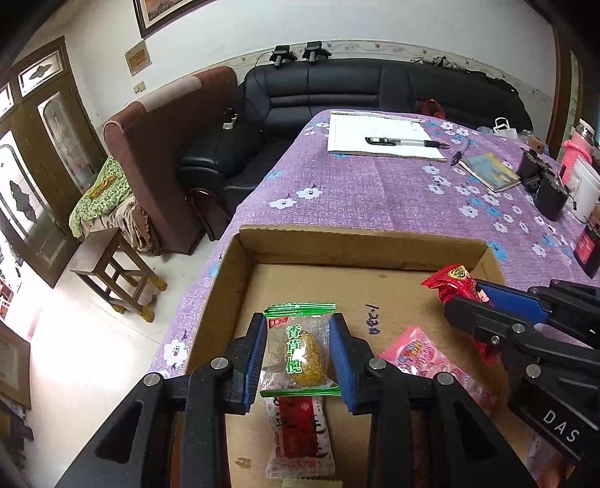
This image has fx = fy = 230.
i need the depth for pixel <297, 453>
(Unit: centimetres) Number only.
9.0
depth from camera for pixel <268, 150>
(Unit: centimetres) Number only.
115.3
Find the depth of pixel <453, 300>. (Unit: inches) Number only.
4.0
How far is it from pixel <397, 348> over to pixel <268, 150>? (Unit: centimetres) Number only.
123.2
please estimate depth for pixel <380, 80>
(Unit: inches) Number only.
34.5
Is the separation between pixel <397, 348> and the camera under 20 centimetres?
Yes.
